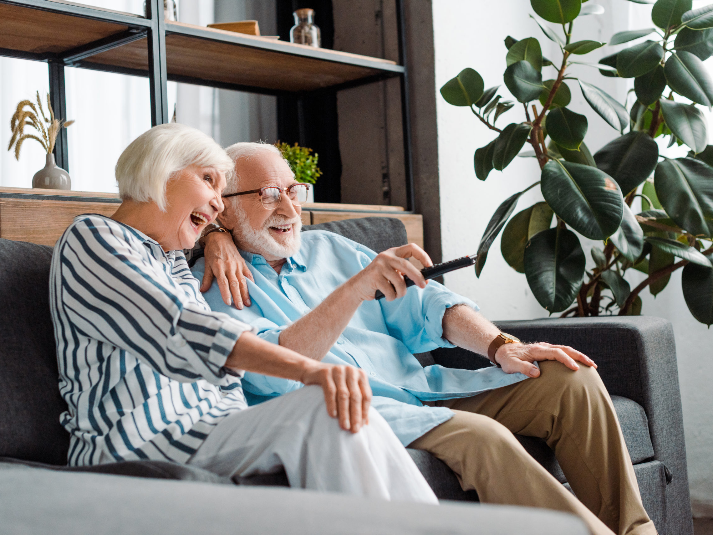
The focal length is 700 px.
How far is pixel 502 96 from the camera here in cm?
279

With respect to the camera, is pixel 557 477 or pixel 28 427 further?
pixel 557 477

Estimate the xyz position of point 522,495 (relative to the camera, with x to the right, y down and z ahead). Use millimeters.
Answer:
(279, 385, 1185)

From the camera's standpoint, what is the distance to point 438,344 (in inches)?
69.0

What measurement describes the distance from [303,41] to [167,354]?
171 centimetres

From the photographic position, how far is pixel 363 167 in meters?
2.83

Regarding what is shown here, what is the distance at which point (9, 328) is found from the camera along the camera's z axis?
125 centimetres

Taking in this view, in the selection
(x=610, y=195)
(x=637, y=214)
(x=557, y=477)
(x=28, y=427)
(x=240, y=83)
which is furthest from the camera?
(x=240, y=83)

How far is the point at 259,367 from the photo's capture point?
3.51ft

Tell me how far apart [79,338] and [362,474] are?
54 cm

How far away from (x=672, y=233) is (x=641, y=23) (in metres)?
0.97

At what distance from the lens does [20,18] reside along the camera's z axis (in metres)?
1.87

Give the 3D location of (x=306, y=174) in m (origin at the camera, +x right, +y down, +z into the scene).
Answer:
(-0.17, -0.33, 2.46)

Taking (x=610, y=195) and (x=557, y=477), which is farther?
(x=610, y=195)

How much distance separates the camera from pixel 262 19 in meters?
2.89

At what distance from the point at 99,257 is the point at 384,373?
768 millimetres

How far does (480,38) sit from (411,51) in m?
0.31

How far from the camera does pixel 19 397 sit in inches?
47.7

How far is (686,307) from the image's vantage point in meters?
2.66

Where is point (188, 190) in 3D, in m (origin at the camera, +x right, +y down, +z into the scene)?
(-0.33, -0.15, 1.37)

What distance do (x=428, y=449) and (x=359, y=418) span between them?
326 mm

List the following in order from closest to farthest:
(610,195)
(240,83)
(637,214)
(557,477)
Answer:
1. (557,477)
2. (610,195)
3. (637,214)
4. (240,83)

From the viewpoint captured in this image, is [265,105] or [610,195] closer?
[610,195]
